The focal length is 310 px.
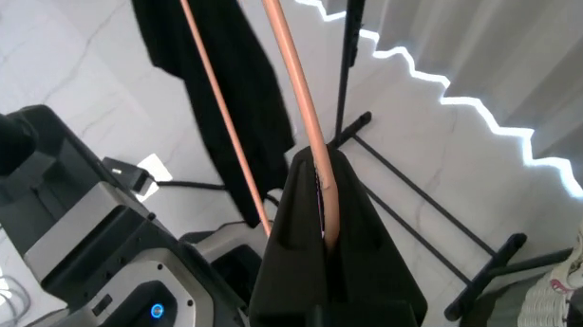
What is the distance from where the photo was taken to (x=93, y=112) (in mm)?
1425

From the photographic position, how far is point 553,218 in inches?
43.46

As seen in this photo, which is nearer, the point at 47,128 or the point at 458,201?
the point at 47,128

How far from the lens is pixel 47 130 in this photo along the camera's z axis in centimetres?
47.1

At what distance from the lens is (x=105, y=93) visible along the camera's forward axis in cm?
145.5

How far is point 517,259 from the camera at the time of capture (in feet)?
3.489

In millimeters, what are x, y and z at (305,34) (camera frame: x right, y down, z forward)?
(70, -656, 1558)

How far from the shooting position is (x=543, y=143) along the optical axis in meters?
1.141

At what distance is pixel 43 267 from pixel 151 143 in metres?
1.005

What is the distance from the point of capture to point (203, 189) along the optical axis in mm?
1234

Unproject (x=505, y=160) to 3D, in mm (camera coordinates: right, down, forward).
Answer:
(845, -11, 1204)

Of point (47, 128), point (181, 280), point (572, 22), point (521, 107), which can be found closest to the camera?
point (181, 280)

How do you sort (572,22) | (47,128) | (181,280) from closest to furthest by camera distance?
(181,280)
(47,128)
(572,22)

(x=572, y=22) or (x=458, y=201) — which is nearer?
(x=572, y=22)

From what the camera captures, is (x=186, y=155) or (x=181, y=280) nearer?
(x=181, y=280)

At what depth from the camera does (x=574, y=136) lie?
1026mm

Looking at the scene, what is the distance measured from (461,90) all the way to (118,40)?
1.667 meters

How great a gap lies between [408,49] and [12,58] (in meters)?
2.030

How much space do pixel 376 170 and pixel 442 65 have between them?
1.795 ft

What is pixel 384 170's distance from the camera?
125.7 cm

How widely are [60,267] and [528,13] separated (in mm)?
1333

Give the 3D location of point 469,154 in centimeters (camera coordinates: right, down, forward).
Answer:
(71.8, -3.8, 123.4)

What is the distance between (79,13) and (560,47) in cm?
217.5
